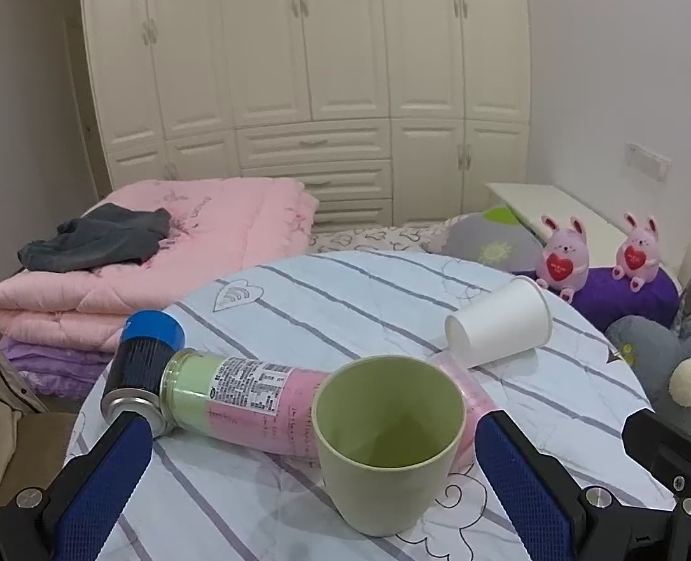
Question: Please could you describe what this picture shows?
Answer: The picture shows a gripper's view of a bedroom, with upright and tipped-over items on a round table in front of a bed and white cabinets.

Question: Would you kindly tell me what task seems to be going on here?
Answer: A gripper seems to be reaching toward items on a table, perhaps to pick one up or set it upright.

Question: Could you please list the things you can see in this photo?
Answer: There are two cups, a dark can with a blue cap, a pink and green cylindrical container, a table with a striped cover, a bed with pink bedding, plush toys, two pink rabbit figures and white cabinets.

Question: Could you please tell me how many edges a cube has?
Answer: Twelve edges

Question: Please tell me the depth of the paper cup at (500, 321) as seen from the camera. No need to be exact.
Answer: 32 cm.

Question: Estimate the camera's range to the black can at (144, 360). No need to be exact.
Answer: 28 cm.

